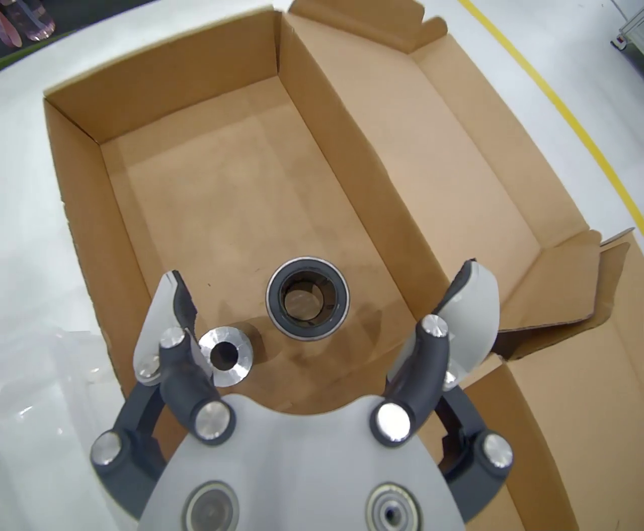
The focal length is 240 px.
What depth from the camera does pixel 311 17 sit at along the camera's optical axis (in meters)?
0.211

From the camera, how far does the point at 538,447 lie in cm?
14.5

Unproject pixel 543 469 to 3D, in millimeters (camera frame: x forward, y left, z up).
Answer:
(146, -164, -151)

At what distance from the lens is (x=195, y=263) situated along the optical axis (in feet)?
0.710

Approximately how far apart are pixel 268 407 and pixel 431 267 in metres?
0.169

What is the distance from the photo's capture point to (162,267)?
0.214 meters

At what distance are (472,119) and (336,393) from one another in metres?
0.348

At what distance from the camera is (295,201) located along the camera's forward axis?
23.2 cm

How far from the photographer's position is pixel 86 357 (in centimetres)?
12.5

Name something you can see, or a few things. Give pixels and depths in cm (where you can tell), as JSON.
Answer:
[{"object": "black ring-shaped bearing", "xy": [308, 304]}, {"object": "silver metal bushing", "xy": [226, 356], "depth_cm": 16.2}]

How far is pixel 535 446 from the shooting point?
14.6 cm

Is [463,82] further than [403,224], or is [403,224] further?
[463,82]

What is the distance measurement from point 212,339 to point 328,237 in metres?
0.128

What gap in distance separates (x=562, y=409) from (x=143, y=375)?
0.838ft

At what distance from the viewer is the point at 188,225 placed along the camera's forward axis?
22.3 cm

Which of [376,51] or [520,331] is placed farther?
[376,51]

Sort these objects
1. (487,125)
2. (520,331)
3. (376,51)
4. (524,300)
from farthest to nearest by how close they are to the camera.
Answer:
(487,125) > (376,51) > (524,300) > (520,331)

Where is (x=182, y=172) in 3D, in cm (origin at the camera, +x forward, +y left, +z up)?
(23.3, 12.7, 8.2)
